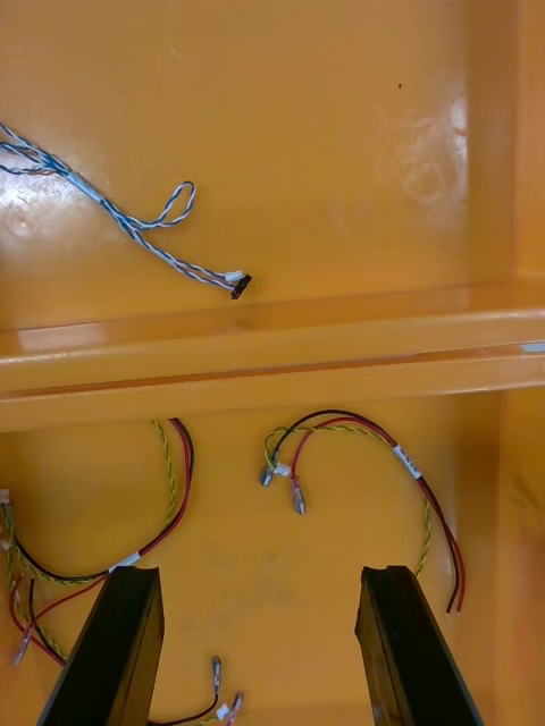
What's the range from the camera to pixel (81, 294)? 23.8 centimeters
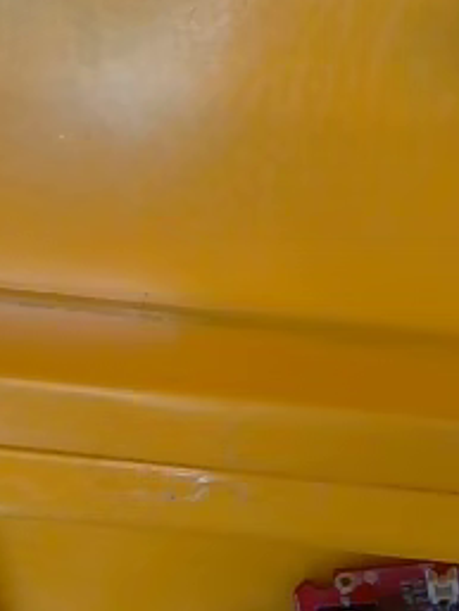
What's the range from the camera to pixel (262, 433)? 18.8 centimeters
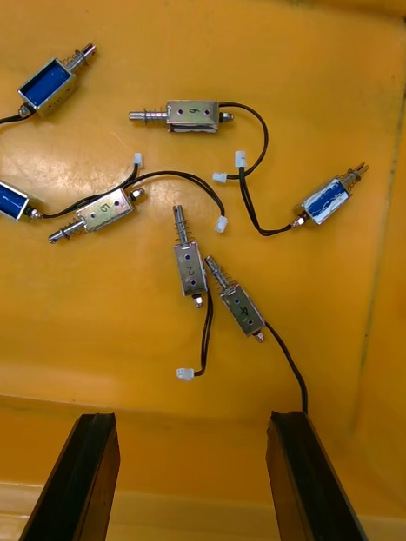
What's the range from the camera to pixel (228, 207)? 21.1 centimeters
